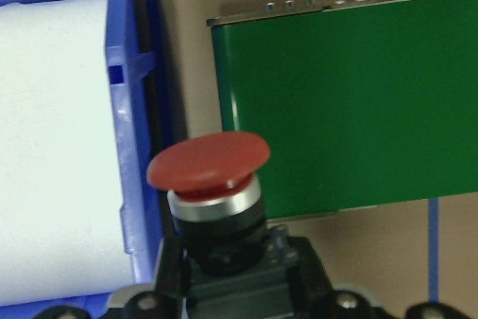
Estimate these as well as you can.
Would the centre of the photo get closer to the white foam if the white foam were nudged slightly rightward?
A) yes
B) no
Answer:
A
Using a depth slice that isolates whichever of the white foam and the red button at (208, 167) is nearer, would the slice contain the red button at (208, 167)?
A) yes
B) no
Answer:
A
After exchanging the positions of the white foam and the red button at (208, 167), would the camera see the red button at (208, 167) as the more distant of the two?
A) yes
B) no
Answer:
A
If a hook dragged the white foam horizontally until it reached the nearer side edge of the picture, would it move right or left?
A) left
B) right
Answer:
A
